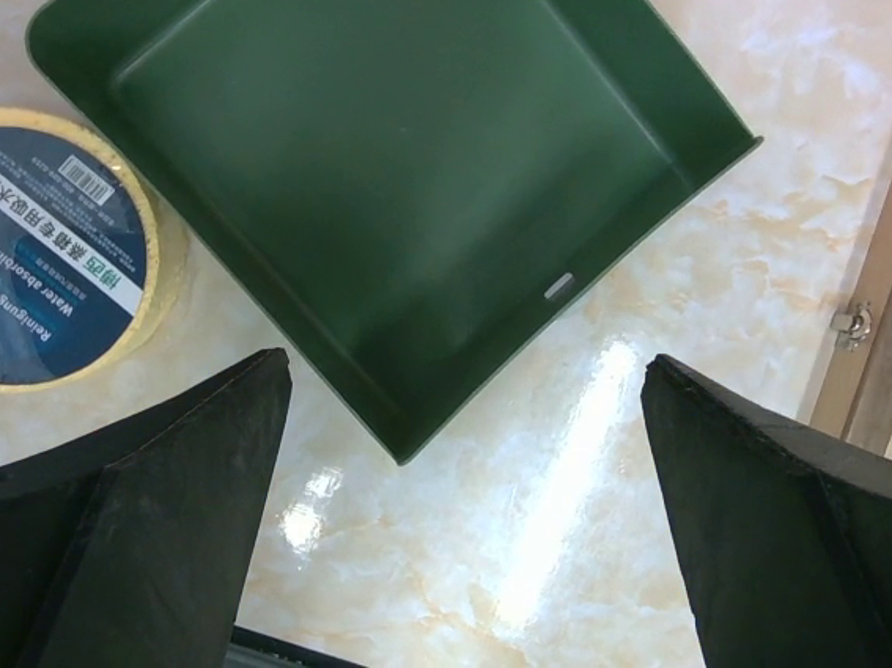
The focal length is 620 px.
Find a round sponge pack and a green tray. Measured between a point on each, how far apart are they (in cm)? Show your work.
Round sponge pack: at (49, 267), depth ≈ 22.4 cm
Green tray: at (403, 150), depth ≈ 27.6 cm
Offset across the image ≈ 13.7 cm
Depth offset = 27.6 − 22.4 = 5.2 cm
Total distance = √(offset across the image² + depth offset²) = √(13.7² + 5.2²) = 14.7 cm
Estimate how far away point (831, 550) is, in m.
0.072
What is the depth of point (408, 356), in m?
0.280
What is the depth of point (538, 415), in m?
0.293
